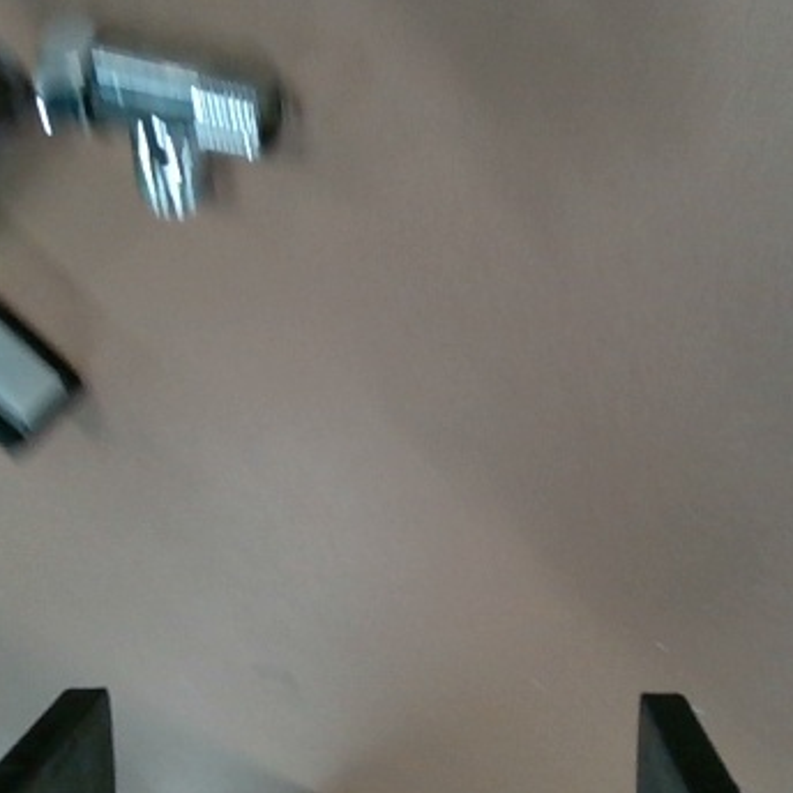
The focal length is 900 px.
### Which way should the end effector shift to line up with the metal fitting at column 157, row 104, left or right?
Left

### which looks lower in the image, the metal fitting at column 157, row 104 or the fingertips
The fingertips

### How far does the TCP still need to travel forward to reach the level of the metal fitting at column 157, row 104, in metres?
Approximately 0.068 metres

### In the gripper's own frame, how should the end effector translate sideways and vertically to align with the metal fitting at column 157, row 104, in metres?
0.057 metres to the left, then 0.131 metres up

